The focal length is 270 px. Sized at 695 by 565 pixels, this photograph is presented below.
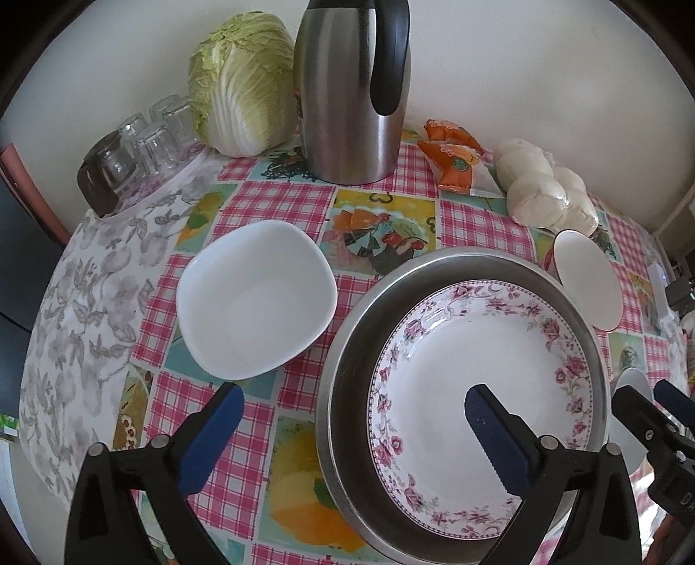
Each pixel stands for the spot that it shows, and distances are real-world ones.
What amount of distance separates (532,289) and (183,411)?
1.023 feet

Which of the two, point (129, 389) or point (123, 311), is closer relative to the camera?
point (129, 389)

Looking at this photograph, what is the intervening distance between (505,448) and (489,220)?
11.04 inches

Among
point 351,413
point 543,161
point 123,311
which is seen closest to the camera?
point 351,413

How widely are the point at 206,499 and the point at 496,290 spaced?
0.949 ft

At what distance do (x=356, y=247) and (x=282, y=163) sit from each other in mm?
181

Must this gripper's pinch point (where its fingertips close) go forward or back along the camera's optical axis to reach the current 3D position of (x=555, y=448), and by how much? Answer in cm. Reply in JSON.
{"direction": "back", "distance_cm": 7.4}

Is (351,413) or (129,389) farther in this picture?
(129,389)

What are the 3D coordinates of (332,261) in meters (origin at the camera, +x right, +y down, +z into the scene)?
(-0.018, -0.042, 0.248)

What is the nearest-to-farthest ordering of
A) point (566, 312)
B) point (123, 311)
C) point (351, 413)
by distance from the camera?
point (351, 413), point (566, 312), point (123, 311)

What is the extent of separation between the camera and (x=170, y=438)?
6.3 centimetres

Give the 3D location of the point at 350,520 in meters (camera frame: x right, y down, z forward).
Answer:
(-0.001, 0.118, 0.112)

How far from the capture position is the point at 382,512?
116 millimetres

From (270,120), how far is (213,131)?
76 millimetres

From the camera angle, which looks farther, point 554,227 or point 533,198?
point 554,227

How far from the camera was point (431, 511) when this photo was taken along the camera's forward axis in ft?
0.402

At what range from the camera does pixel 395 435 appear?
15.2 centimetres

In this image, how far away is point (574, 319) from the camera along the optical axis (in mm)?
167

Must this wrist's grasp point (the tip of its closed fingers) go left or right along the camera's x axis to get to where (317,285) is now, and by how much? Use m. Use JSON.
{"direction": "left", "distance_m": 0.023}

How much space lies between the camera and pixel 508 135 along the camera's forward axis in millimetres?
343

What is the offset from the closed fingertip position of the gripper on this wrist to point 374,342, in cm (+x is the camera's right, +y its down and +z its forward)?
(1.4, -1.3, 3.0)

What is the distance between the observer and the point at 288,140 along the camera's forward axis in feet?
1.128

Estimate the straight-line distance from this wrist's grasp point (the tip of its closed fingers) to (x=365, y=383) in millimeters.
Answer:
23

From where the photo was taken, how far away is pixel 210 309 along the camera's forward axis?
0.628 feet

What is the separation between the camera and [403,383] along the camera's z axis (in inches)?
6.63

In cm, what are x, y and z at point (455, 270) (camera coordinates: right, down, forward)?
(7.5, -2.6, 18.1)

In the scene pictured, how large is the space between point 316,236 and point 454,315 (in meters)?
0.154
